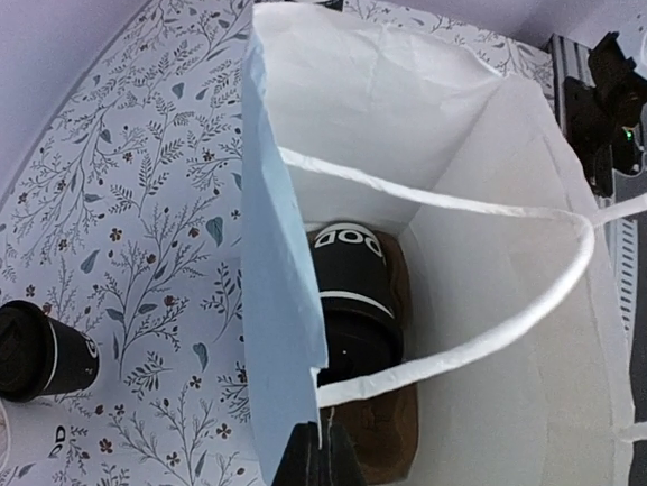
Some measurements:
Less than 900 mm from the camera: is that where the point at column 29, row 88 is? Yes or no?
Yes
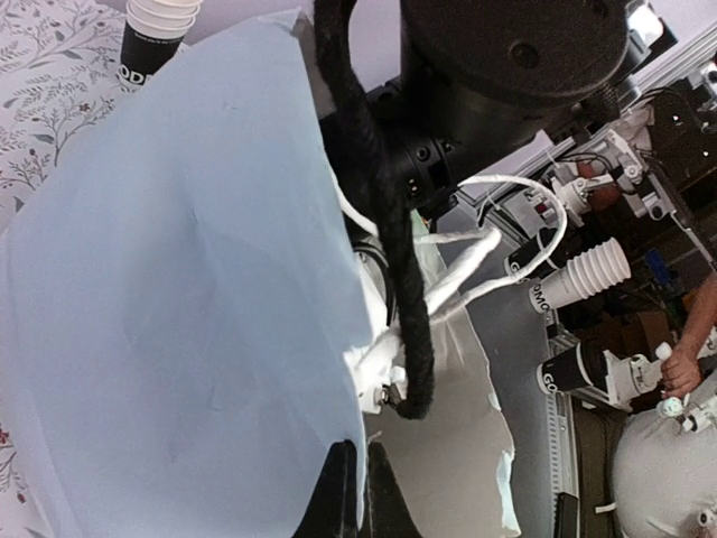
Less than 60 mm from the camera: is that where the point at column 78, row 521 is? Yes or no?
No
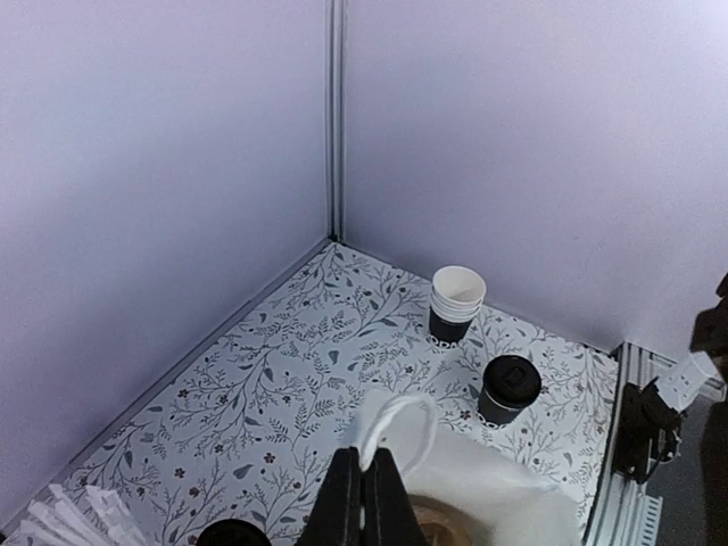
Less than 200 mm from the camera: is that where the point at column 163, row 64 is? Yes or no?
No
